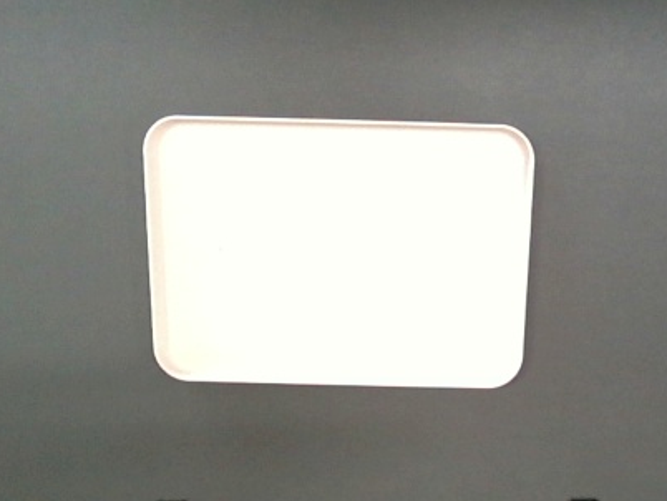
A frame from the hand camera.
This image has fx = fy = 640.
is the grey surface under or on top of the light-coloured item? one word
Under

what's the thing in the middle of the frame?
It's a white tray with a raised rim.

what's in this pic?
An empty white rectangular tray with rounded corners sits on a plain grey surface.

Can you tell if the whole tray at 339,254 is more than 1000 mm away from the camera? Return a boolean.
false

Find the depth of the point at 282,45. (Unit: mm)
around 608 mm

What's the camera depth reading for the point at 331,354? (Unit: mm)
around 647 mm

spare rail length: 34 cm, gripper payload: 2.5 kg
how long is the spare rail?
The spare rail is 34 cm long.

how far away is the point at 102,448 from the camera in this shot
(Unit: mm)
around 681 mm

